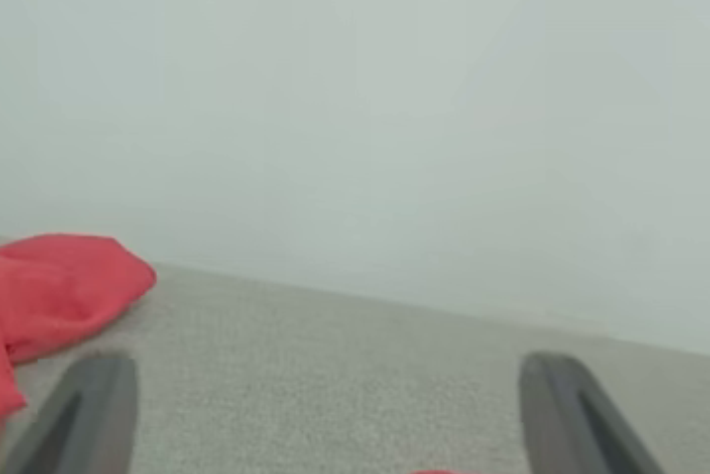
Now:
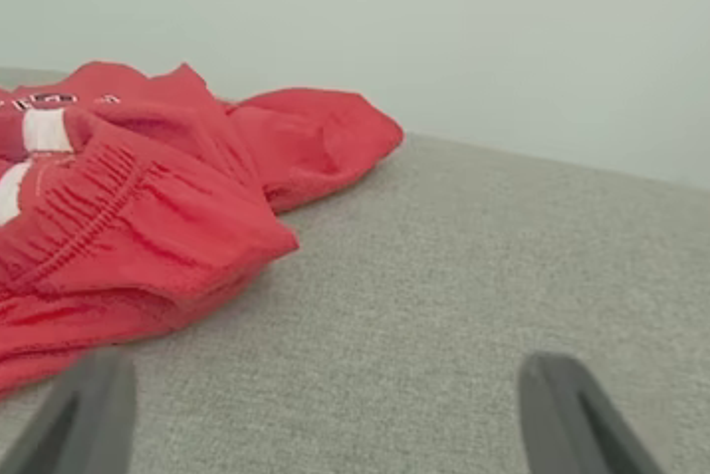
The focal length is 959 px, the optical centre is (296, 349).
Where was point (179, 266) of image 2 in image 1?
out of view
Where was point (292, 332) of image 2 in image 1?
out of view
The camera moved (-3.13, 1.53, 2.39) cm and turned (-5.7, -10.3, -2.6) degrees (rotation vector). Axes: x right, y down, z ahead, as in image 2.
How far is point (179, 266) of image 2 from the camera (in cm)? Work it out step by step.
In image 1: out of view, so can't triangulate
Depth by eye ≈ 27.0 cm
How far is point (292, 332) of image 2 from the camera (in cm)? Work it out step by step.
In image 1: out of view, so can't triangulate
Depth by eye ≈ 29.7 cm
